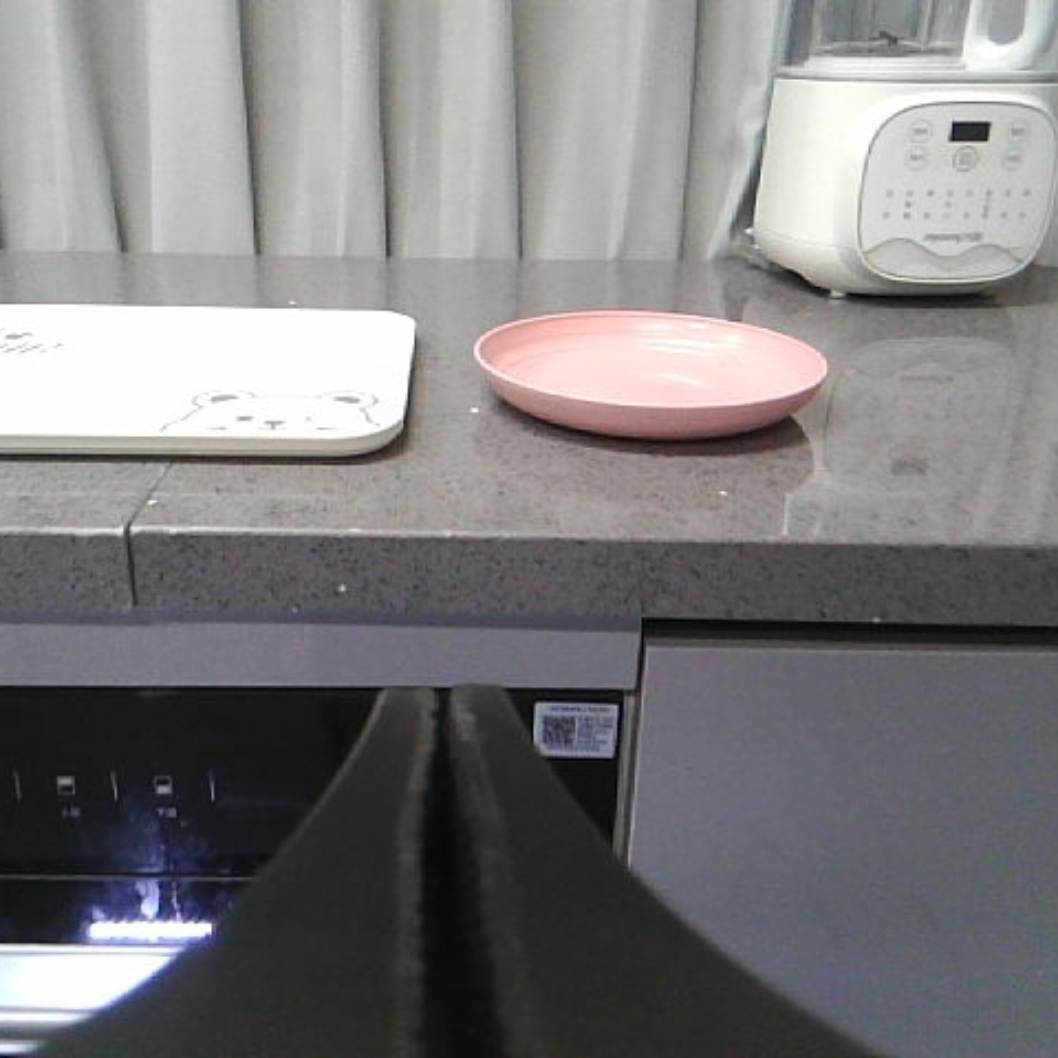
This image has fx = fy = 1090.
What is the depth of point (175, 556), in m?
0.467
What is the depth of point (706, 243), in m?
1.050
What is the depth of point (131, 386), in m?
0.637
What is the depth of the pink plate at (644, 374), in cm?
59.8
